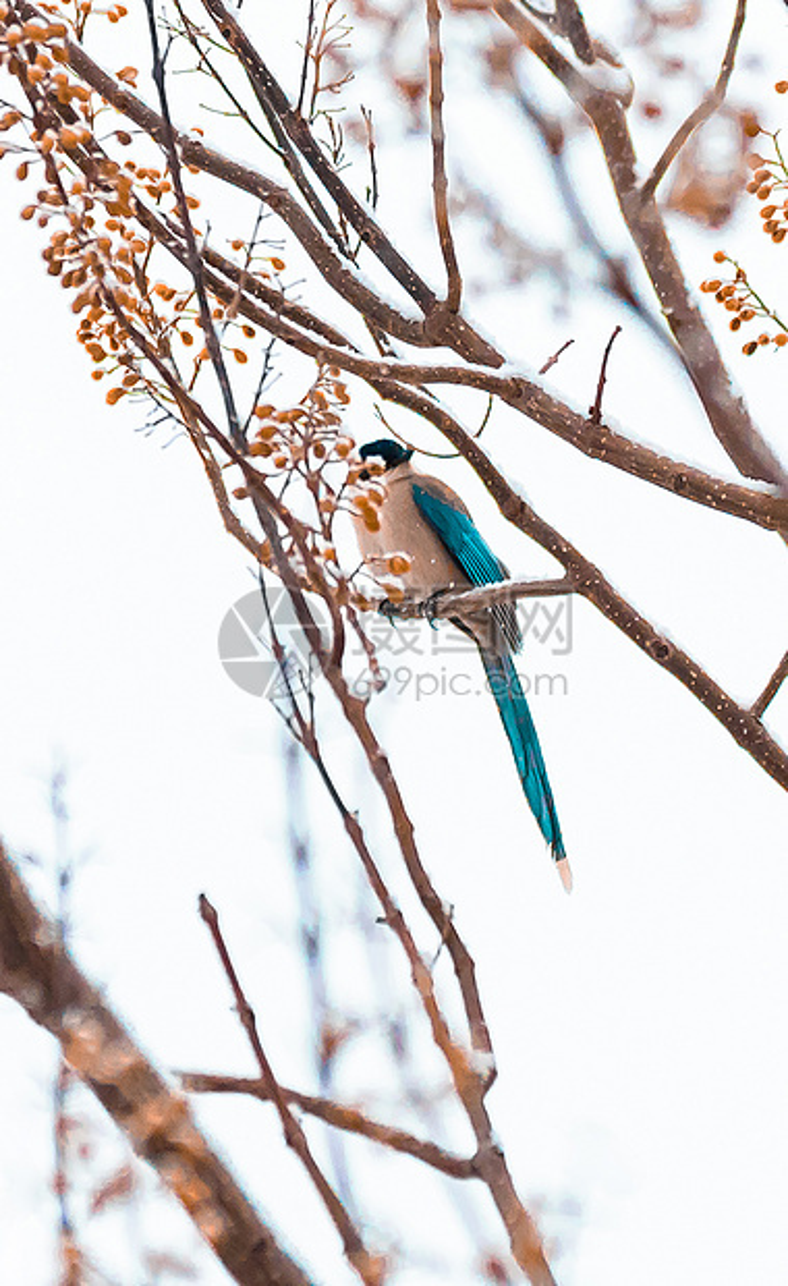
Operator: Which is nearest the camera out of point column 127, row 1075 and the bird at column 457, row 567?
Options: the bird at column 457, row 567 | point column 127, row 1075
Robot: point column 127, row 1075
Operator: Which is nearest the camera out of point column 117, row 1048 and point column 488, row 633?
Options: point column 117, row 1048 | point column 488, row 633
Robot: point column 117, row 1048
Operator: the depth at point column 61, row 1009?
Options: 58.9 cm | 27.5 cm
Robot: 58.9 cm
Operator: need distance the bird at column 457, row 567 to point column 127, row 1075
Options: 145.1 cm | 69.4 cm
Robot: 69.4 cm
Operator: If you stretched a string from point column 61, row 1009 straight to point column 488, row 633, how long would it be?
Options: 30.5 cm | 64.7 cm | 44.4 cm
Robot: 64.7 cm
